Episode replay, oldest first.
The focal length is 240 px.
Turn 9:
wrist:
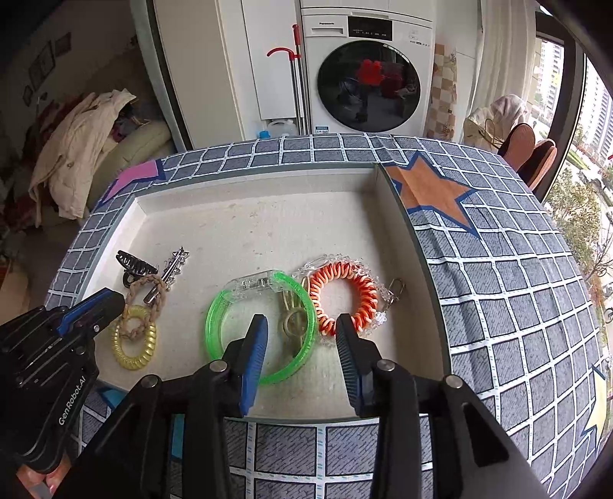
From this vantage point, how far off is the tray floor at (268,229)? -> 21.4 centimeters.
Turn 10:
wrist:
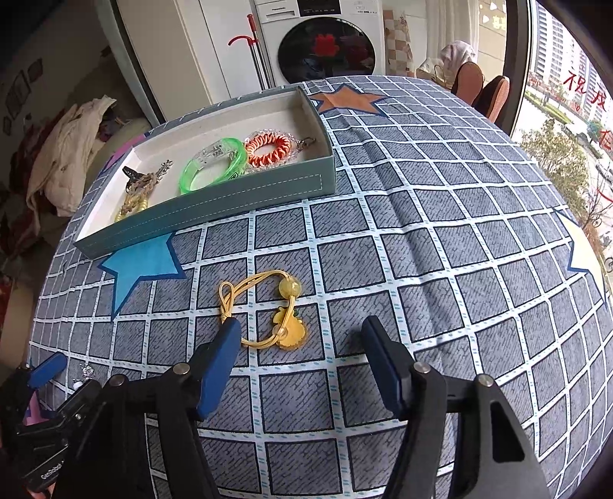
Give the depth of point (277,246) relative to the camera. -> 16.3 centimeters.
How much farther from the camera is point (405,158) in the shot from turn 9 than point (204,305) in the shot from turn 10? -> 13.2 centimeters.
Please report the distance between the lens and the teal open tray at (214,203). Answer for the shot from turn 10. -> 17.4 centimeters.
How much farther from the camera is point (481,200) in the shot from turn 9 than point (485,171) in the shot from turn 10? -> 4.7 centimeters.
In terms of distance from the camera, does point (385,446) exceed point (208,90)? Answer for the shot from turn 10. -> No.
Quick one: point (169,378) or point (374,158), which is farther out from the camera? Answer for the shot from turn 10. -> Point (374,158).
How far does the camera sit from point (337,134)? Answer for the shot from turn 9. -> 32.9 centimeters.
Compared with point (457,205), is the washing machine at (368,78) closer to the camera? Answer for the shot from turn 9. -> No.
